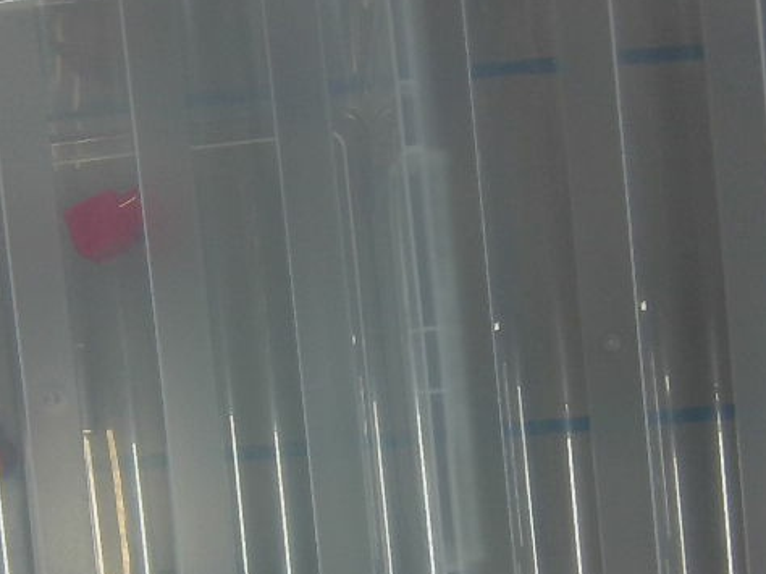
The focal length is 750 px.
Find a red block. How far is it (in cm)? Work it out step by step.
Location: (107, 223)
Edge pixels: (72, 236), (141, 213)
Apparent size = sqrt((141 - 72)^2 + (236 - 213)^2) = 73 px
True size: about 4.9 cm
Depth = focal length * true size / apparent size = 750 * 4.9 / 73 = 50.3 cm
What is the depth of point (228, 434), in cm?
50.7
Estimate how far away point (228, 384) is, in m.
0.51
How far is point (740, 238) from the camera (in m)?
0.50
